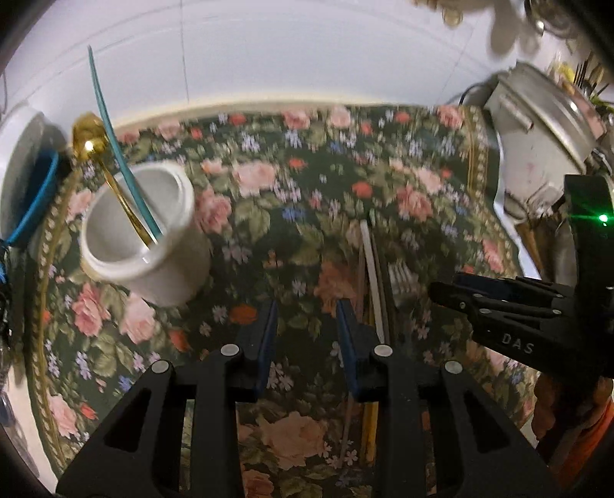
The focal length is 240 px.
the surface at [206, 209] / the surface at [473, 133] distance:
41.5 cm.
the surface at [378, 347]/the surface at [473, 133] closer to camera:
The surface at [378, 347].
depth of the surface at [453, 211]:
30.1 cm.
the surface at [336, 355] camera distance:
18.9 cm.
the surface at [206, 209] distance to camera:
23.4 cm.
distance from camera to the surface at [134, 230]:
15.0 cm.
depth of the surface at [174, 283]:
15.2 cm.
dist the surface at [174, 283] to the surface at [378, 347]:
14.4 cm.
